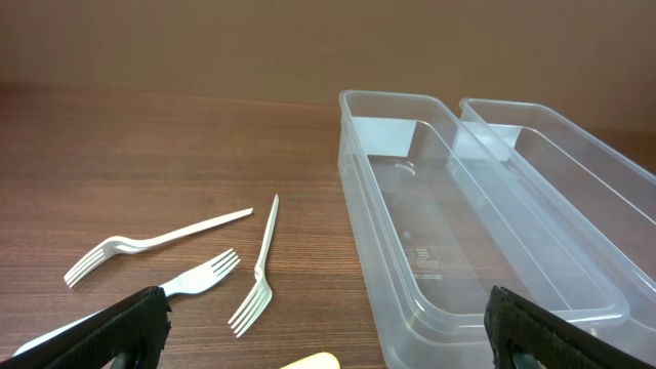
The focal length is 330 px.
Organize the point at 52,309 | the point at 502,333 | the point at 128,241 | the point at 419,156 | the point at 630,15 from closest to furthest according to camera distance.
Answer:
the point at 502,333 < the point at 52,309 < the point at 128,241 < the point at 419,156 < the point at 630,15

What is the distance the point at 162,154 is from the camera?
0.43 m

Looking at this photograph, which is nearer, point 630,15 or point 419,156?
point 419,156

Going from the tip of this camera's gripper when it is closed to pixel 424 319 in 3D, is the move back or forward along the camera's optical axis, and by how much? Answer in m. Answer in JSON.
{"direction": "forward", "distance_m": 0.083}

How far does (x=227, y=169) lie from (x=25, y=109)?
34.5 centimetres

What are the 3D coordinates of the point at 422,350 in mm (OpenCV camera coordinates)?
(56, 99, 200)

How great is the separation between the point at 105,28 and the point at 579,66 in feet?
2.68

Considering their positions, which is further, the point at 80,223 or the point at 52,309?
the point at 80,223

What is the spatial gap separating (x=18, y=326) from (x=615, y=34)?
0.87 metres

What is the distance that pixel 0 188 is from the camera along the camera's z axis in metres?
0.35

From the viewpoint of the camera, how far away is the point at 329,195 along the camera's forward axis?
403 mm

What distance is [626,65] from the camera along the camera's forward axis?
603 millimetres

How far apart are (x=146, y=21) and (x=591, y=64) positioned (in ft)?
2.53

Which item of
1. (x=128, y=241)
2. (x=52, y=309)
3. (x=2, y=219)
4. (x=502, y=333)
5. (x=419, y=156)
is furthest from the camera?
(x=419, y=156)

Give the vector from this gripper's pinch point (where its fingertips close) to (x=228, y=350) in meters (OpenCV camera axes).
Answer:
(-0.073, 0.087, 0.147)

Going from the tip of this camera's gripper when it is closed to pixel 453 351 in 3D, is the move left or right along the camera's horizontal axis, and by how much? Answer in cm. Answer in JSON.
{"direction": "right", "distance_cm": 7.4}

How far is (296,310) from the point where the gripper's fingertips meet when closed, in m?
0.20

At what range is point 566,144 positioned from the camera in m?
0.41

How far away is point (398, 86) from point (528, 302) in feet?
1.88

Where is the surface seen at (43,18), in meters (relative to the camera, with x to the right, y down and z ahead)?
(-0.442, -0.258, 0.510)

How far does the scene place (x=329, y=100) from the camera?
61.9 cm

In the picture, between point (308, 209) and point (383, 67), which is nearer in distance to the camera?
point (308, 209)

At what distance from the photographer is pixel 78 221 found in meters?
0.33

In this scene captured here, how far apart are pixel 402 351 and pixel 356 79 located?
0.48 meters

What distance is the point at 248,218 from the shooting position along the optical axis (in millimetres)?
356

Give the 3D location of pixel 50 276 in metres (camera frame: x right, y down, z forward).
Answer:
(-0.231, 0.075, 0.273)

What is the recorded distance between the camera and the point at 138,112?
52.2 cm
